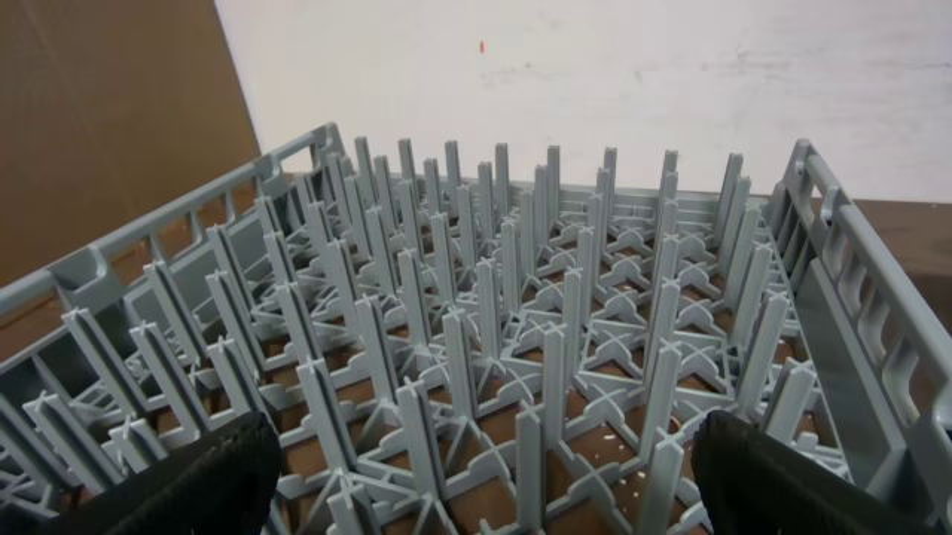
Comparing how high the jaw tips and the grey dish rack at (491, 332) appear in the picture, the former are lower.
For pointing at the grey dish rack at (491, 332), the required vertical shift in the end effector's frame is down.
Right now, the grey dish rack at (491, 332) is 22 centimeters from the gripper tips.
